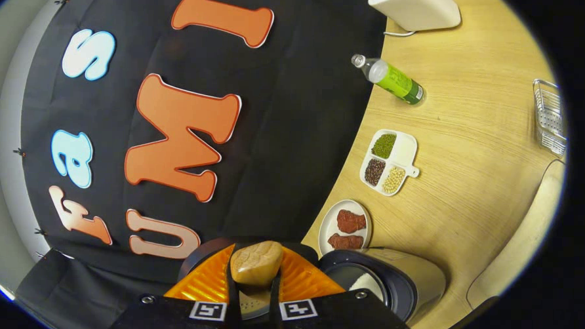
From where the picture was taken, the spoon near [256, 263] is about 97 millimetres away.
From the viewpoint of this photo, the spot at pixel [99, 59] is 355 millimetres away.
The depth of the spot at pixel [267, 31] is 496 millimetres.
